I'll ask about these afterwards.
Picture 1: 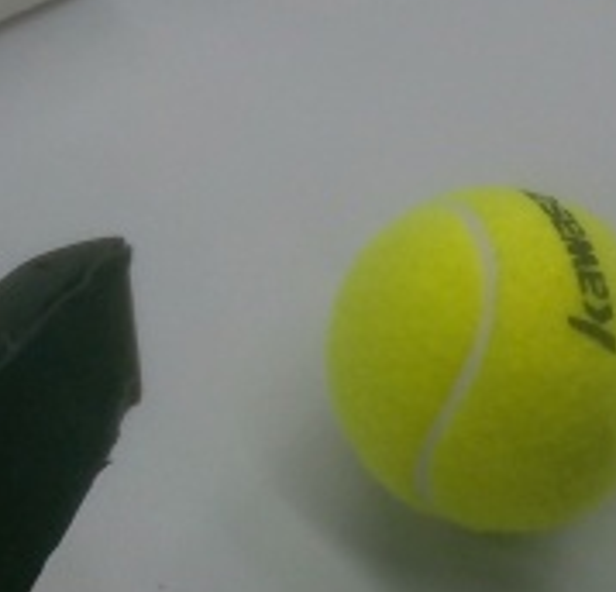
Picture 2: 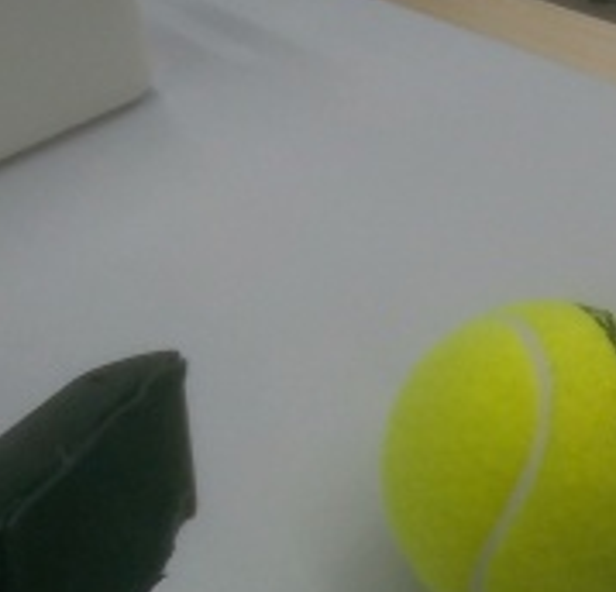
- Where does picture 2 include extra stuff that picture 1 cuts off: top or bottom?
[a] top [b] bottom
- a
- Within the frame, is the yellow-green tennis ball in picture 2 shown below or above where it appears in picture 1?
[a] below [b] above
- a
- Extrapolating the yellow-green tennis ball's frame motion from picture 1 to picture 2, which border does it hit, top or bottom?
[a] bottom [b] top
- a
